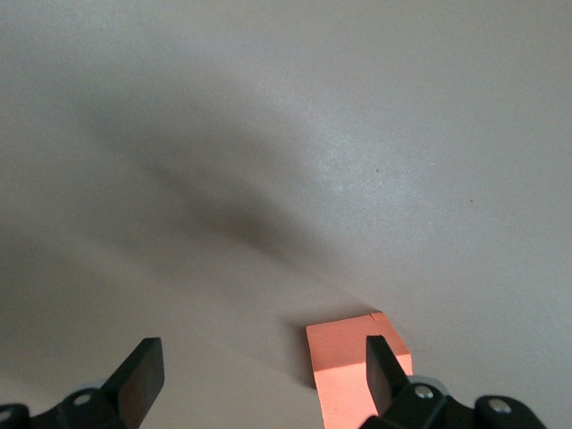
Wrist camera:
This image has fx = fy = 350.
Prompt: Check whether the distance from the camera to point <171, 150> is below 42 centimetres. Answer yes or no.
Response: Yes.

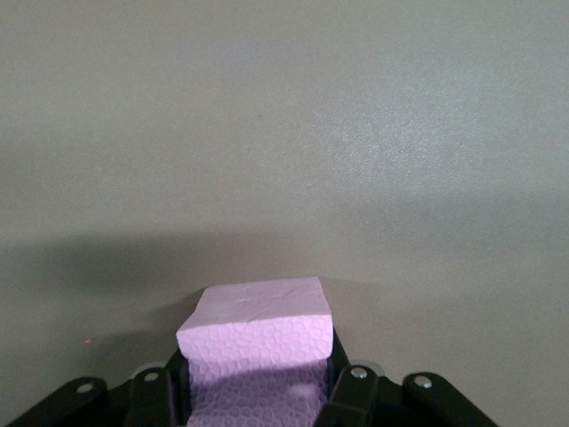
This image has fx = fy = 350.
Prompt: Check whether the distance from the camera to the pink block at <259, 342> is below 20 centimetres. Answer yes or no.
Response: Yes.

